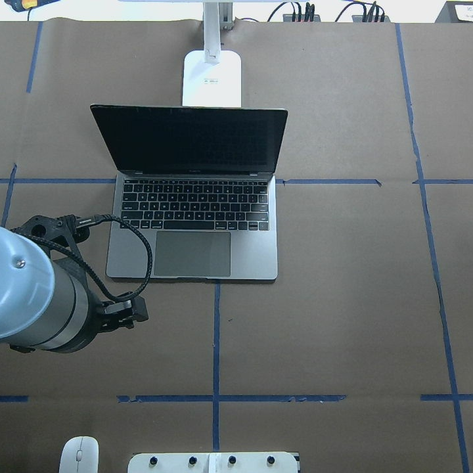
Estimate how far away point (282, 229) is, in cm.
86.6
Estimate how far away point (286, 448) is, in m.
0.728
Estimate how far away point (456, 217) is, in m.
0.871
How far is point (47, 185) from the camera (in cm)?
89.1
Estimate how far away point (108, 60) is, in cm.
99.8
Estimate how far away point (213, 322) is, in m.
0.798
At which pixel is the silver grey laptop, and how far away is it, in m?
(195, 194), 0.877 m
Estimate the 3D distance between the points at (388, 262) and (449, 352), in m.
0.182
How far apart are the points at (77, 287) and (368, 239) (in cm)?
59.5
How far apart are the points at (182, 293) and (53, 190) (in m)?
0.328
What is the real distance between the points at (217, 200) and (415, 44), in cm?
58.7
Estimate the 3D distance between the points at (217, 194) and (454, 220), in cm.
45.0
